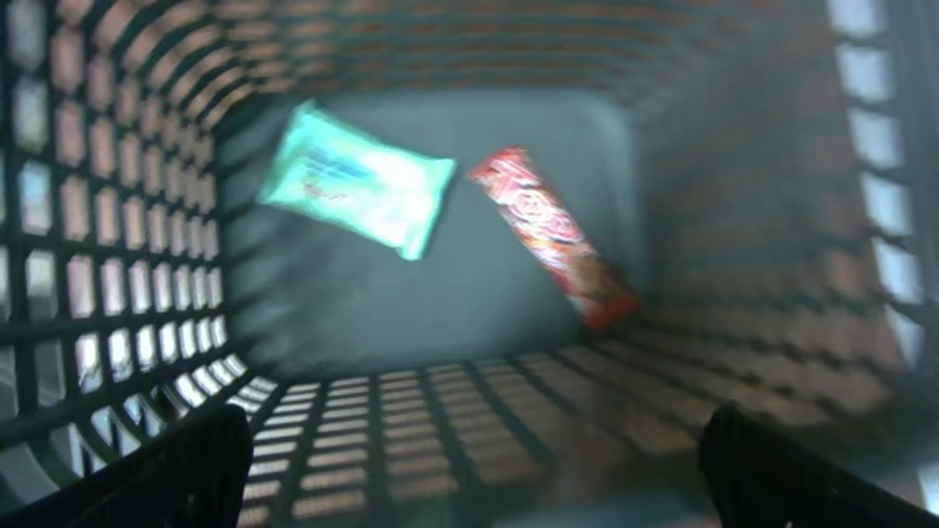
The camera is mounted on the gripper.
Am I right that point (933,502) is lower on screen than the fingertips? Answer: Yes.
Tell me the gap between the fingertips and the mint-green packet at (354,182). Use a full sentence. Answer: The distance from the fingertips to the mint-green packet at (354,182) is 31.2 cm.
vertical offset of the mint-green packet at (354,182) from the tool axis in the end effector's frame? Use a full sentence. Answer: The up/down offset of the mint-green packet at (354,182) from the tool axis, in the gripper frame, is 3.5 cm down.
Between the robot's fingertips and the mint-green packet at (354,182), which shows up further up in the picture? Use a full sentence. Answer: In the picture, the mint-green packet at (354,182) appears further up.
